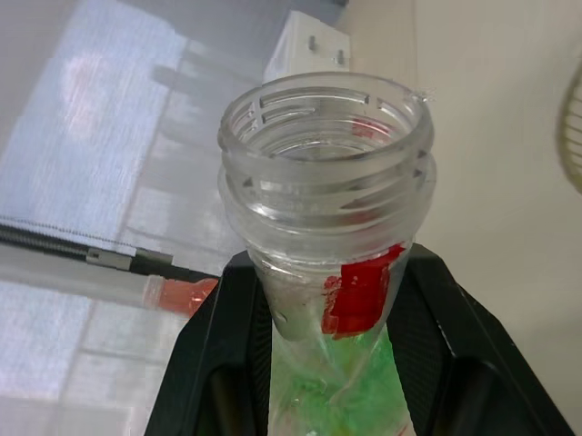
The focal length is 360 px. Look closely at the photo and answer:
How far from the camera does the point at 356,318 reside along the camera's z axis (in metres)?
0.071

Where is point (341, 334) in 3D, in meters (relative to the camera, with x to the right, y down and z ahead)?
(0.011, 0.025, 0.075)

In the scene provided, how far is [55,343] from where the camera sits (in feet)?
1.934

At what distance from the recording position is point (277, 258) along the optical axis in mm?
63

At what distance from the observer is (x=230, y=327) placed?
0.062 m

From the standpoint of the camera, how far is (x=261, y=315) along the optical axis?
0.229ft

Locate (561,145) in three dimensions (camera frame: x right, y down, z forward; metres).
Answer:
(0.154, -0.039, 0.203)

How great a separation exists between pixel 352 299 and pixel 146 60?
0.877 meters

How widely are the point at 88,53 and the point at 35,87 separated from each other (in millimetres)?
131

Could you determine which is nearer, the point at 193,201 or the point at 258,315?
the point at 258,315

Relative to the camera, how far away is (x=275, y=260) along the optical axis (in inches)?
2.51

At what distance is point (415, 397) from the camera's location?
0.227 ft

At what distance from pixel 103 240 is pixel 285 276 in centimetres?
69.3

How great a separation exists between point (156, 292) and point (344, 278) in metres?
0.395

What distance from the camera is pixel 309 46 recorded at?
516 millimetres

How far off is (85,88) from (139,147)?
16.5cm

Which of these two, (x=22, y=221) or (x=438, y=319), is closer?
(x=438, y=319)

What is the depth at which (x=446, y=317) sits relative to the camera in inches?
2.43

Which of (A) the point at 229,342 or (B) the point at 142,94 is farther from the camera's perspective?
(B) the point at 142,94

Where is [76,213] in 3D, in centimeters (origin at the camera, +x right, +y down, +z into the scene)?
(-39.5, -0.4, 66.7)
